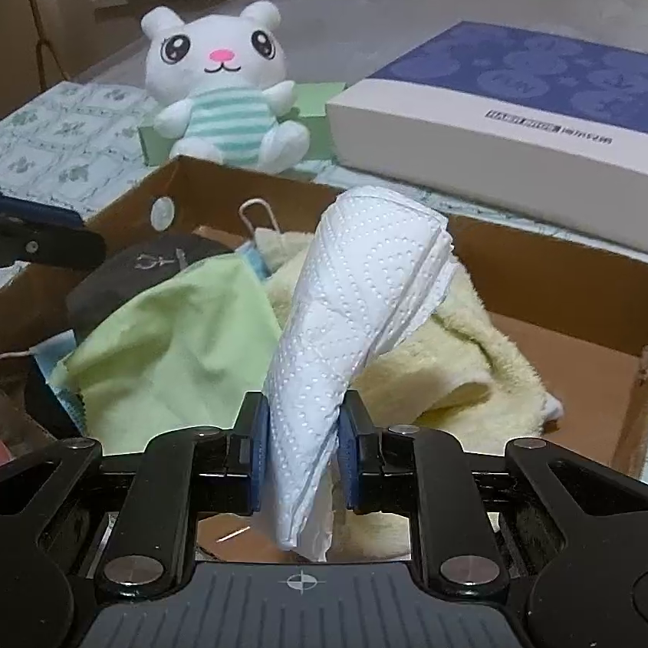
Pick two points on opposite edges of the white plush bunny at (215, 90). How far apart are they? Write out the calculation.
True size ≈ 11.9 cm
Endpoints: (152, 95), (293, 84)
Apparent size = √((293 − 152)² + (95 − 84)²) = 141 px
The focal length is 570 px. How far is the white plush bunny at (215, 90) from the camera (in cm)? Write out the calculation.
Distance = focal length × true size ÷ apparent size = 570 × 11.9 ÷ 141 = 48.1 cm
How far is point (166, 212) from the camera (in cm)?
40.9
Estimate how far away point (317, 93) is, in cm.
49.4
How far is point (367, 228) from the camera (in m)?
0.162
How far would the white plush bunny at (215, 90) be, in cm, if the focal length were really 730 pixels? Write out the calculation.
Distance = focal length × true size ÷ apparent size = 730 × 11.9 ÷ 141 = 61.6 cm
